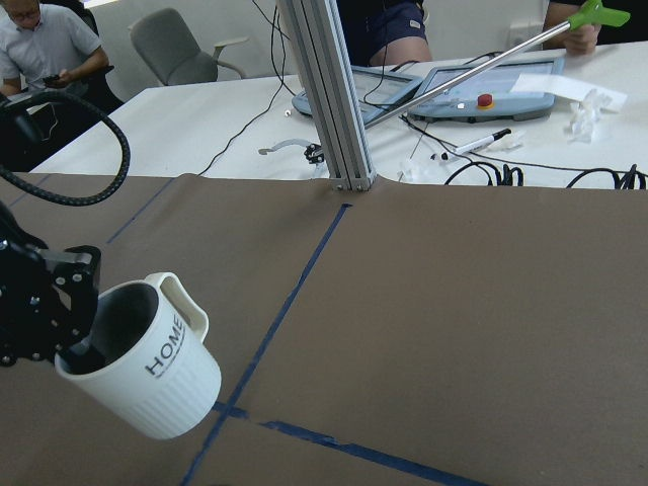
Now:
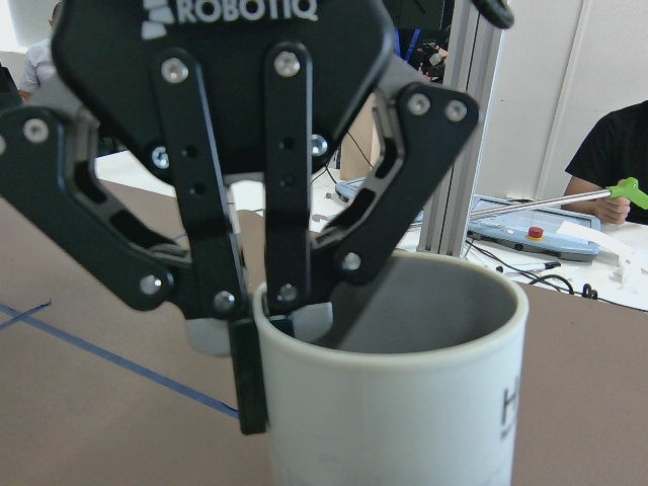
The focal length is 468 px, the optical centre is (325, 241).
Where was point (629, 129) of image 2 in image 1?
out of view
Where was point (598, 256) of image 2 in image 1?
[556, 106]
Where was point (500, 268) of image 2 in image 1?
[445, 155]
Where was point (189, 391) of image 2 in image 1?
hidden
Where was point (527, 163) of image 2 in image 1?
out of view
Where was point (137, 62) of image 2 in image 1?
out of view
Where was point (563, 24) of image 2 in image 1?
out of view
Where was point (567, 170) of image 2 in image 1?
out of view
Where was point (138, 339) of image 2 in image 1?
hidden
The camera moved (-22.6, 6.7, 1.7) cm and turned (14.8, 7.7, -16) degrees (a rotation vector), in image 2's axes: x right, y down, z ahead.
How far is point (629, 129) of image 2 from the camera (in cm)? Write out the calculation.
Match in image 1: out of view, so can't triangulate
Depth ≈ 134.8 cm
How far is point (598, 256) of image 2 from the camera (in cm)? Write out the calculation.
Match in image 1: (556, 106)
Lens distortion: small
With the camera's turn undone = (556, 106) rotated by (-14.8, -7.7, 16) degrees = (488, 287)
Disparity in x = 488 - 598 = -110 px
Pixels from centre = 488 - 325 = 163 px
Depth = (focal length × move right - pixels from centre × move ahead) / disparity = (468 × (-22.6) - 163 × 1.7) / (-110) = (-10576.8 - 277.1) / (-110) = -10853.9 / (-110) = 98.7 cm
